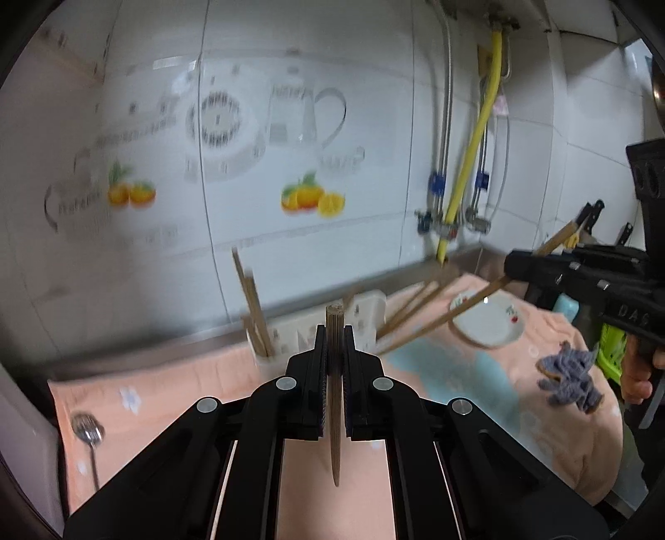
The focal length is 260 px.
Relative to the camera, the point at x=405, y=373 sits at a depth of 41 centimetres.
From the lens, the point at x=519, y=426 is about 27 centimetres away.
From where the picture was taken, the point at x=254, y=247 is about 33 centimetres away.
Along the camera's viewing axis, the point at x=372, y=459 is 27 centimetres out.
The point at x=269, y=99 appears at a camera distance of 25 centimetres.
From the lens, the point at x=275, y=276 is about 37 centimetres away.
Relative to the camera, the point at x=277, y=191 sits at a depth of 32 centimetres.
